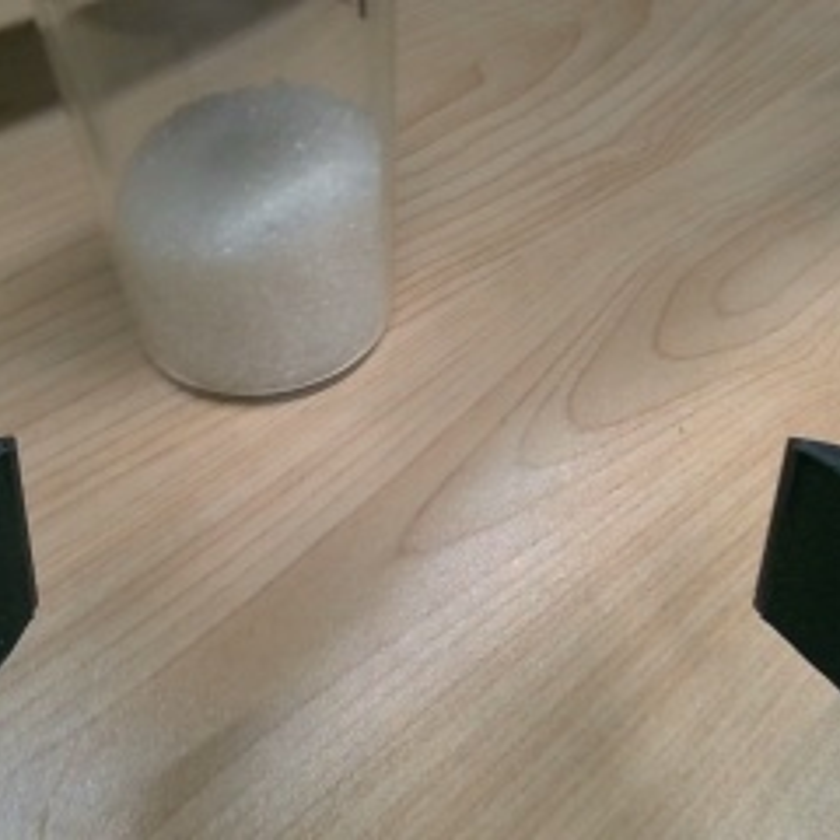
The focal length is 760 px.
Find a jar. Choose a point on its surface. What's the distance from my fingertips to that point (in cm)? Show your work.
Where the fingertips would meet: at (380, 471), depth ≈ 11.4 cm
Jar: at (225, 92), depth ≈ 8.5 cm
Ahead = object depth − fingertip depth = 8.5 − 11.4 = -2.9 cm
Right of the fingertips ≈ -2.0 cm
Down from the fingertips ≈ -4.4 cm
Distance = √(ahead² + right² + down²) = √((-2.9)² + (-2.0)² + (-4.4)²) = 5.6 cm
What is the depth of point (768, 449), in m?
0.108
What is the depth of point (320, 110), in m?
0.090
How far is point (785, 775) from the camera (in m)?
0.079
